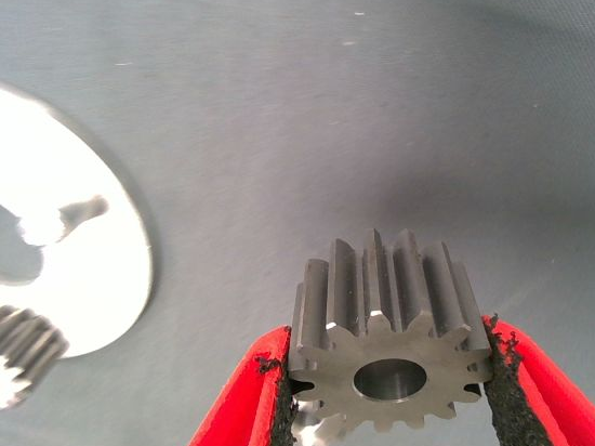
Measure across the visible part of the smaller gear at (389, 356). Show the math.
Physical span ~ 4.1 cm
Edges: (380, 238), (394, 421)
Span in the image = sqrt((394 - 380)**2 + (421 - 238)**2) = 184 px
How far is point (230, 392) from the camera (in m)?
0.071
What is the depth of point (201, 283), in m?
0.194
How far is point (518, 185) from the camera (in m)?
0.172
